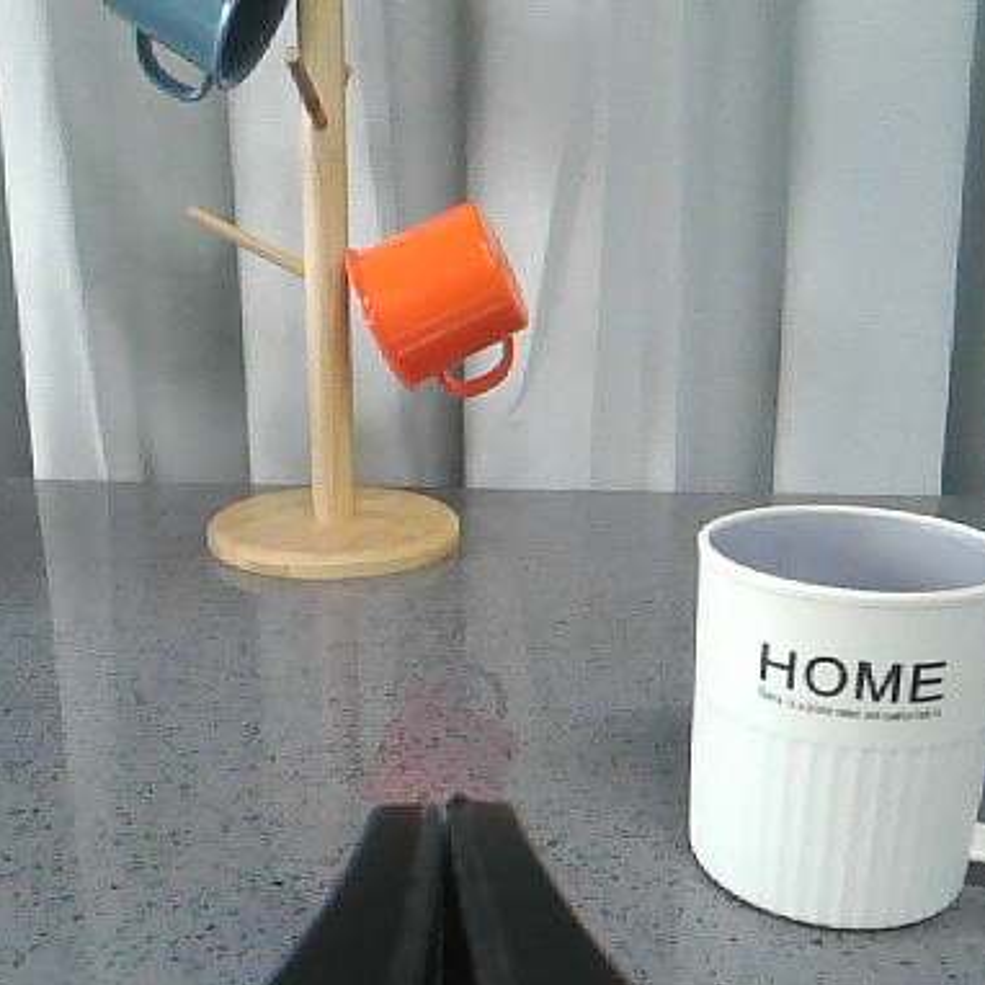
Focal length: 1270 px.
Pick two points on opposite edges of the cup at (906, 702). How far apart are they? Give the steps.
Physical size ~ 11.6 cm
Edges: (898, 924), (914, 514)
Size in the image = sqrt((914 - 898)**2 + (924 - 514)**2) = 410 px
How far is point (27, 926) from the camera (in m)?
0.344
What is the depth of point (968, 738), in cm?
32.5
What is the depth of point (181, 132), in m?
0.741
